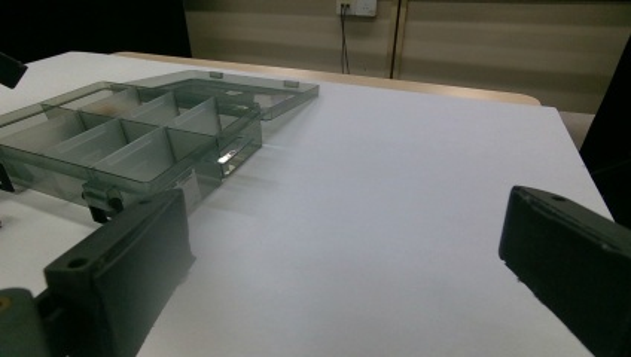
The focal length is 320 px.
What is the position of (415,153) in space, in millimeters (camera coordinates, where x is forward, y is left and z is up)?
(285, -89, 21)

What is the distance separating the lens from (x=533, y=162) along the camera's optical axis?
0.269 meters

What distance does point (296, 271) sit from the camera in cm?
18.4

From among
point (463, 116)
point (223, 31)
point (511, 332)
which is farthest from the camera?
point (223, 31)

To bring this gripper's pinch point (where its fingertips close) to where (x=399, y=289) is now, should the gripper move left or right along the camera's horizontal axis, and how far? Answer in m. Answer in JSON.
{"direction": "right", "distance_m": 0.036}

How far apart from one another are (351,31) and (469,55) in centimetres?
52.3

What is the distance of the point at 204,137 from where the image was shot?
234mm

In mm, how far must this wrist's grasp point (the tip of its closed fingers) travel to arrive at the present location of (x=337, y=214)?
111

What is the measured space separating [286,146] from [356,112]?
0.104m

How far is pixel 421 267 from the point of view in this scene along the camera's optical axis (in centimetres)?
18.4

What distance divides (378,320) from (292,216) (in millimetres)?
90

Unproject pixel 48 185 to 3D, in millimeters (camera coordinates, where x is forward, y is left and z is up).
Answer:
(231, 192, -5)

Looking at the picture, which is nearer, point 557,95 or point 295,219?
point 295,219

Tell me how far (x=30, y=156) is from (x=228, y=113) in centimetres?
14.5

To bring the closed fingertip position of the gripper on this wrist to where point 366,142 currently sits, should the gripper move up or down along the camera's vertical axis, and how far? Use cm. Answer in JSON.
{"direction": "up", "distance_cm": 4.0}

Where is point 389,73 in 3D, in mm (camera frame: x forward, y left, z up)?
(1524, -350, 493)

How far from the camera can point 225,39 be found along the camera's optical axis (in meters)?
1.639

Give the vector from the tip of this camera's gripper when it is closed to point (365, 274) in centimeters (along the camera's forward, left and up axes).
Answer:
(6.8, -1.9, -4.7)

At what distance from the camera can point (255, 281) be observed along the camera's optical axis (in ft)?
0.587

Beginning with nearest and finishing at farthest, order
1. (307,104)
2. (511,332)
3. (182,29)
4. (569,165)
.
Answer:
(511,332) → (569,165) → (307,104) → (182,29)

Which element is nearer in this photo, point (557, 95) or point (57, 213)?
point (57, 213)

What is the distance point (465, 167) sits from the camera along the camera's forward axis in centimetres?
26.6

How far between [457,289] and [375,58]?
1.482 metres

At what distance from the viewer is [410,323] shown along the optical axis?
156 millimetres

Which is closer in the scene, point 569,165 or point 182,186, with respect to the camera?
point 182,186

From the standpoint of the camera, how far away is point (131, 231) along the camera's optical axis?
2.63 inches

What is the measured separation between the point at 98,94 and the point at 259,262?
27.6cm
